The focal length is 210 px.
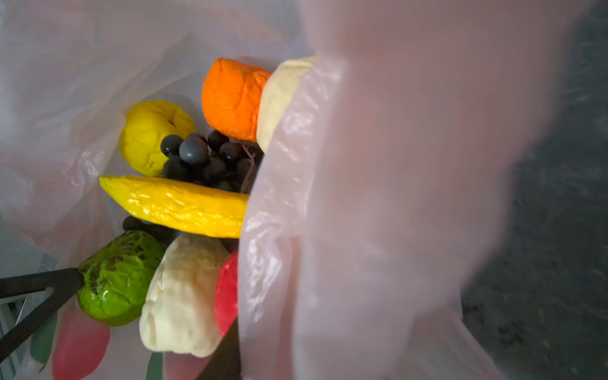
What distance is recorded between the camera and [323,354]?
0.242ft

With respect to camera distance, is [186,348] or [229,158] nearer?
[186,348]

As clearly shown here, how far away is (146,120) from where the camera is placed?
176 millimetres

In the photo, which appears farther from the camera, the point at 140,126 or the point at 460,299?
the point at 140,126

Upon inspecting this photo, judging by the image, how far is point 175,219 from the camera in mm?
128

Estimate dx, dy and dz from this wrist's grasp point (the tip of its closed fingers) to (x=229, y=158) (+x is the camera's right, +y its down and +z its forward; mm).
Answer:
(-48, -74, 75)

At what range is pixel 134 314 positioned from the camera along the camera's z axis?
175 mm

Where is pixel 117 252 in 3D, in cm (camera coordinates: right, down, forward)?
(-14.1, 4.8, 17.5)

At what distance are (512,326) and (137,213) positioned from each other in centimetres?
21.7

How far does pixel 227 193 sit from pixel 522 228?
6.51 inches

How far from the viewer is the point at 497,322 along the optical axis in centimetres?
11.3

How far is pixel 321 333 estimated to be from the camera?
81 mm

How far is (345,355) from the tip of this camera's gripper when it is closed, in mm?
36

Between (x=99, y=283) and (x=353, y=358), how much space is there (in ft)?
0.649

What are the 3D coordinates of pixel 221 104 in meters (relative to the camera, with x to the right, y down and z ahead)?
(-0.047, -0.054, 0.145)

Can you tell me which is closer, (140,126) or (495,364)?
(495,364)

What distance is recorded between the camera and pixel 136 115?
176 millimetres

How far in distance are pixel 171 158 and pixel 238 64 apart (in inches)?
3.24

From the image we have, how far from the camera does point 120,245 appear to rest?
178 mm

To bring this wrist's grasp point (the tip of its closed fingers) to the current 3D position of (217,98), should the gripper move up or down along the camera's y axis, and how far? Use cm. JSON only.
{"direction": "up", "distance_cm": 10.8}

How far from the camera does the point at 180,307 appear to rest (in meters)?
0.130

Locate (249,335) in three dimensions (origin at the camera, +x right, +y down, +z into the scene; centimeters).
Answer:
(-1.4, 4.6, 7.3)

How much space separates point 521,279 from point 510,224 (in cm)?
2.7

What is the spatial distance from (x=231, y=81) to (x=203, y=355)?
0.533 ft

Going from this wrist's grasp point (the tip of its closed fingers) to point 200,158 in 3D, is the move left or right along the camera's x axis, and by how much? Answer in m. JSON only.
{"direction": "left", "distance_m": 0.068}
